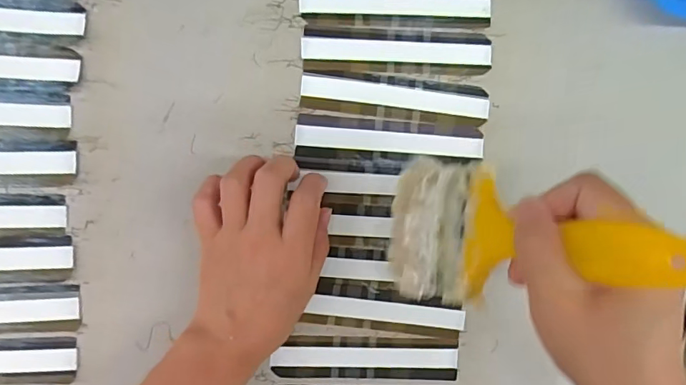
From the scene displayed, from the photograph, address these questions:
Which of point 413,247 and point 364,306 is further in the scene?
point 364,306

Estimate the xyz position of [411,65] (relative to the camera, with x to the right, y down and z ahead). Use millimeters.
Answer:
(52, -95, 371)

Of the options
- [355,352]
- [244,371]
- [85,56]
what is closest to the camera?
[244,371]

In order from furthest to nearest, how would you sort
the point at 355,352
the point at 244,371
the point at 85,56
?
the point at 355,352 > the point at 85,56 > the point at 244,371

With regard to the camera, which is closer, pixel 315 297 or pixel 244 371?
pixel 244 371

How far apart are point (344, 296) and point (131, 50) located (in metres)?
0.228

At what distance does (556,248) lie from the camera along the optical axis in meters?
0.219

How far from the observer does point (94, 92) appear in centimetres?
33.7

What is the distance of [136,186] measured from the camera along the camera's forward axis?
346mm

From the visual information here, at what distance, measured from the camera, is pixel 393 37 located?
1.205 feet

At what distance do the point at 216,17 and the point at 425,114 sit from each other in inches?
6.56

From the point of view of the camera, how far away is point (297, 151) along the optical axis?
36.3 cm

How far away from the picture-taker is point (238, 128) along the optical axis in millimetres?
356

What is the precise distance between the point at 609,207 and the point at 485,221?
0.066m

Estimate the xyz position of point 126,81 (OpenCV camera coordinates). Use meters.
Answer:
(-0.148, -0.076, 0.341)

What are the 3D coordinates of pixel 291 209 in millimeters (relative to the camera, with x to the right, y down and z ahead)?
(-32, 11, 306)

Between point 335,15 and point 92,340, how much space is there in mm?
287

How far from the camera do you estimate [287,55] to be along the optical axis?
35.8cm

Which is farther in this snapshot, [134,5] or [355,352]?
[355,352]

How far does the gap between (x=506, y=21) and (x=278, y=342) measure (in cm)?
28.9

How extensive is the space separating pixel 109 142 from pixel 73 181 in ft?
0.115

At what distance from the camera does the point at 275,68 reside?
0.358 m

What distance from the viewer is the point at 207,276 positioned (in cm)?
32.1
